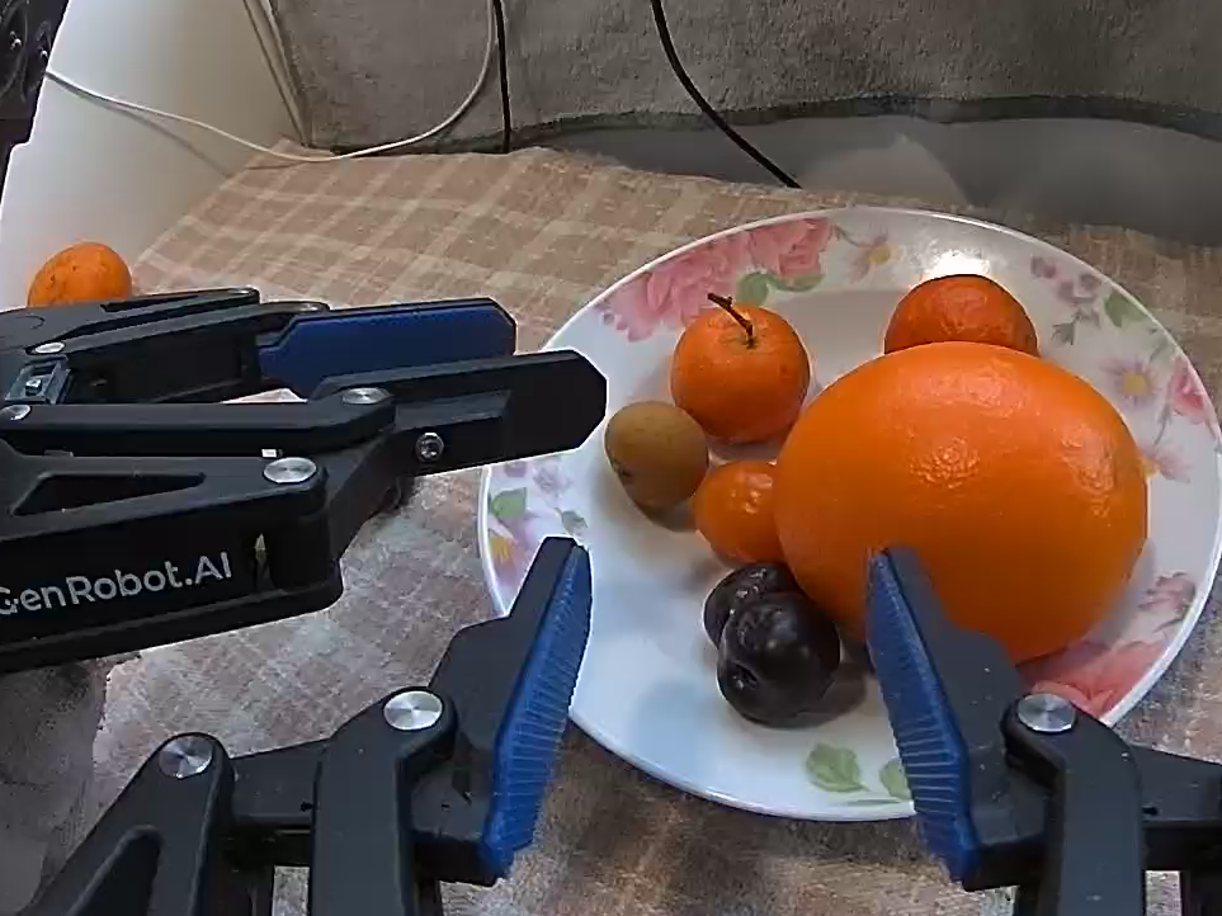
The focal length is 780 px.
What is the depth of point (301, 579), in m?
0.088
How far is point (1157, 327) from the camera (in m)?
0.183
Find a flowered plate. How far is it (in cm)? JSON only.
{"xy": [1199, 503], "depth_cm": 14.6}
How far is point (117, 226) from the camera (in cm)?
38.7
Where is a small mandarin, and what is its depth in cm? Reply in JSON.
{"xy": [736, 510], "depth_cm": 17.9}
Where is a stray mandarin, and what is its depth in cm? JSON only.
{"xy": [80, 273], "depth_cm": 31.8}
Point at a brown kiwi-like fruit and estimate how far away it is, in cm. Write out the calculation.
Location: (654, 452)
Opposite edges: (633, 402), (683, 502)
Apparent size = sqrt((683 - 633)**2 + (502 - 402)**2) = 112 px
Real size ~ 2.8 cm
Depth = focal length * real size / apparent size = 780 * 2.8 / 112 = 19.5 cm
